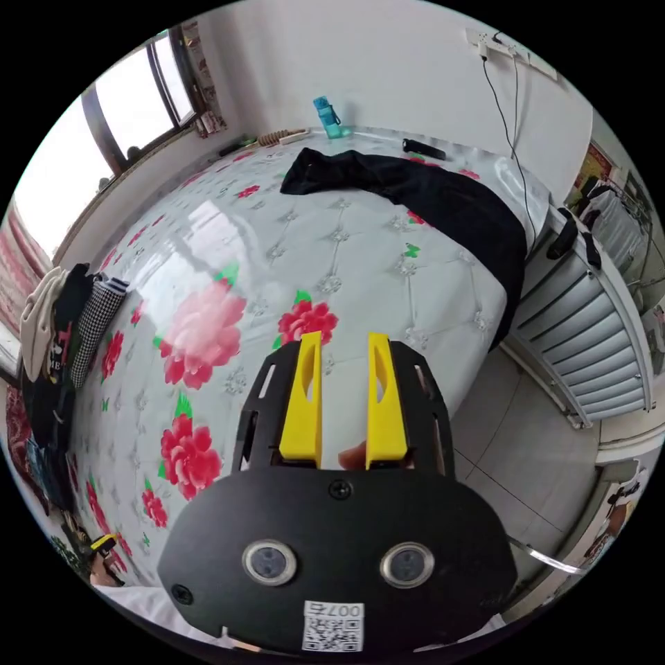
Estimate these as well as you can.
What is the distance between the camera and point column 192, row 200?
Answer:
approximately 53.8 centimeters
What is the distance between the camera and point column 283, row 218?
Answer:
approximately 36.5 centimeters
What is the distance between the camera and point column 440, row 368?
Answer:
approximately 21.6 centimeters
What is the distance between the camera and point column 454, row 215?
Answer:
approximately 26.9 centimeters
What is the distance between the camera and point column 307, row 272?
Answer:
approximately 29.9 centimeters
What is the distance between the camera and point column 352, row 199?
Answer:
approximately 35.6 centimeters
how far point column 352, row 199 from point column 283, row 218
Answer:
approximately 15.5 centimeters
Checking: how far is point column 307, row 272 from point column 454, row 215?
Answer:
approximately 28.4 centimeters
